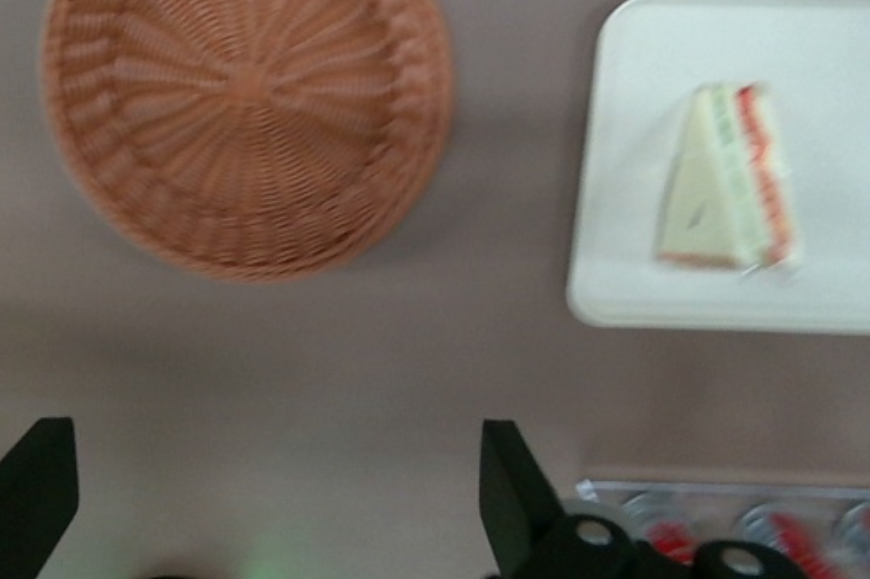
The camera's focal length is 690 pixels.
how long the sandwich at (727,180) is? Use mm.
About 150 mm

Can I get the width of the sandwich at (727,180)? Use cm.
About 8.0 cm

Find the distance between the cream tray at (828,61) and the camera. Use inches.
About 20.0 in

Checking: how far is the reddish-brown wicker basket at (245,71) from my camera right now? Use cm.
About 52.4 cm

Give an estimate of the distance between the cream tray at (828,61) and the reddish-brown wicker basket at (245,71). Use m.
About 0.435 m

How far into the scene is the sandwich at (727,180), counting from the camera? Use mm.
About 520 mm

